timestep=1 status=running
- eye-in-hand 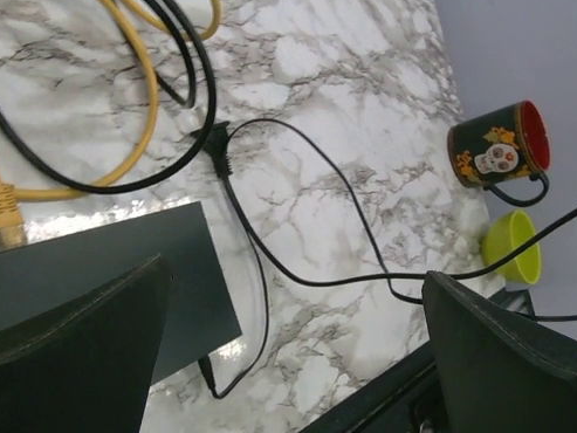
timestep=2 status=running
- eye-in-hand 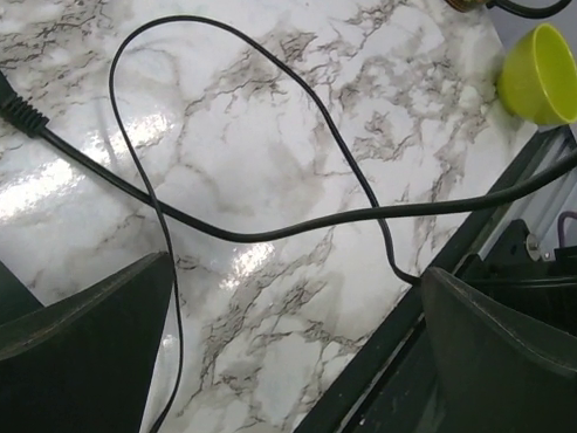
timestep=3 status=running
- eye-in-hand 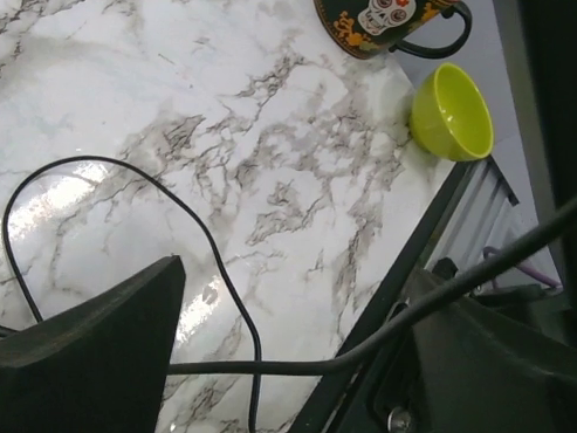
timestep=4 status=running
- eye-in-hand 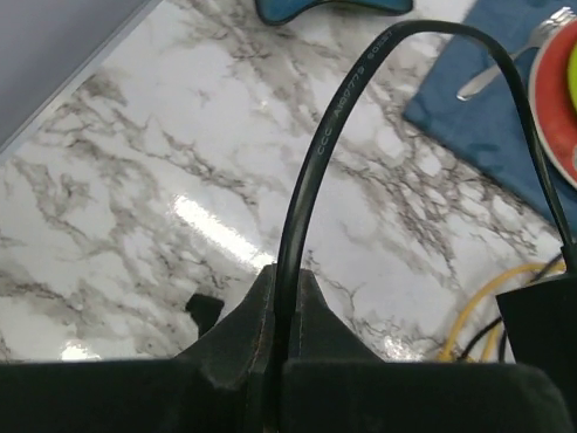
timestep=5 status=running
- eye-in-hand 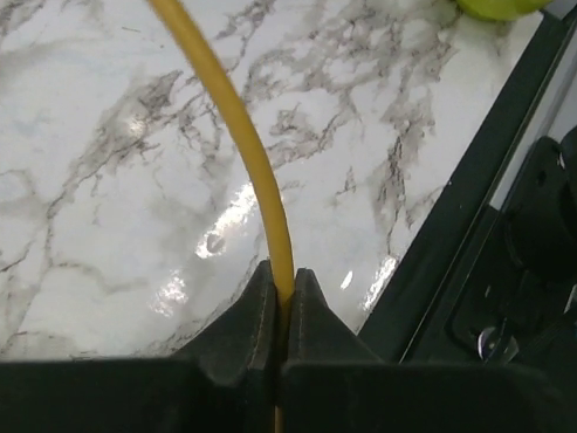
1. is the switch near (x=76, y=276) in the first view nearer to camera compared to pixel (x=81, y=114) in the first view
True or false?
True
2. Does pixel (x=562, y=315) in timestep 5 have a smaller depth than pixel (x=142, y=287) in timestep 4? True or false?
True
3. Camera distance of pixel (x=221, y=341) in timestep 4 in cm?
8.7
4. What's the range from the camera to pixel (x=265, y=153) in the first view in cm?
40.9
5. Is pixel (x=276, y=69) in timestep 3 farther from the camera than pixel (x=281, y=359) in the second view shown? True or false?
True
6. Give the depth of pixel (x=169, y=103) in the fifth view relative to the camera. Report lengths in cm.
32.3
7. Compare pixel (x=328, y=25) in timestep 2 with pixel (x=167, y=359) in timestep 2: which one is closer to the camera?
pixel (x=167, y=359) in timestep 2
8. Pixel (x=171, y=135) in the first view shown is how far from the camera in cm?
34.6
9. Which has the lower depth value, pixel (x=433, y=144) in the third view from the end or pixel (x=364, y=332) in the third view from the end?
pixel (x=364, y=332) in the third view from the end
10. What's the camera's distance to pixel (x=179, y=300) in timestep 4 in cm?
38.2
